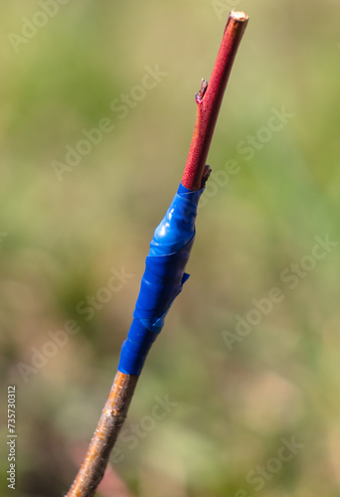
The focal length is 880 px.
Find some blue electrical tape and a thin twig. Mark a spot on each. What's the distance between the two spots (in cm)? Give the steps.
Blue electrical tape: at (160, 277), depth ≈ 31.0 cm
Thin twig: at (212, 100), depth ≈ 27.9 cm
Gap across the image ≈ 5.9 cm
Depth gap = 31.0 - 27.9 = 3.1 cm
Distance = sqrt(gap across the image^2 + depth gap^2) = sqrt(5.9^2 + 3.1^2) = 6.7 cm
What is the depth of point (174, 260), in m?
0.309
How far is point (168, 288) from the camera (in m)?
0.312
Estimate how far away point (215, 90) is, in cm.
27.8
